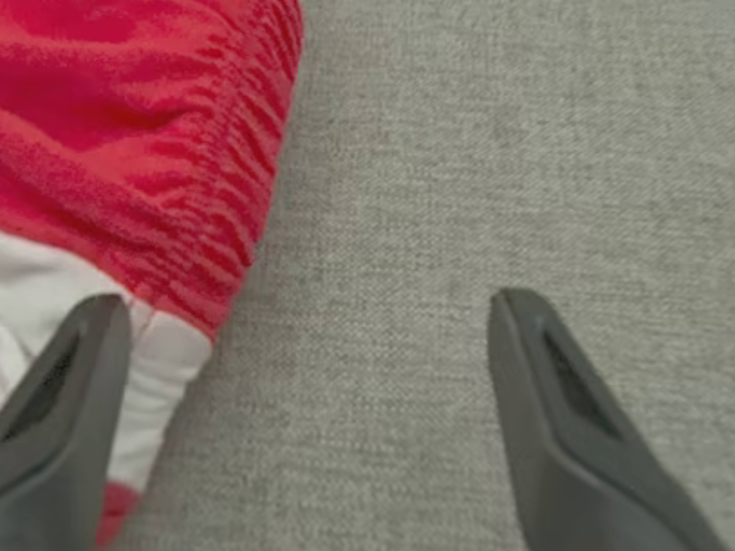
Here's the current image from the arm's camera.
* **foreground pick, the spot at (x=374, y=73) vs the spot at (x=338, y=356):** the spot at (x=338, y=356)
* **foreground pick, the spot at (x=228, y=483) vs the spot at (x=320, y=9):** the spot at (x=228, y=483)
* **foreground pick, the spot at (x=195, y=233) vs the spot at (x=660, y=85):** the spot at (x=195, y=233)
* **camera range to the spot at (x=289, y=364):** 0.132 m
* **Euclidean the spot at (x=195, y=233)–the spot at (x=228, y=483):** 0.034 m
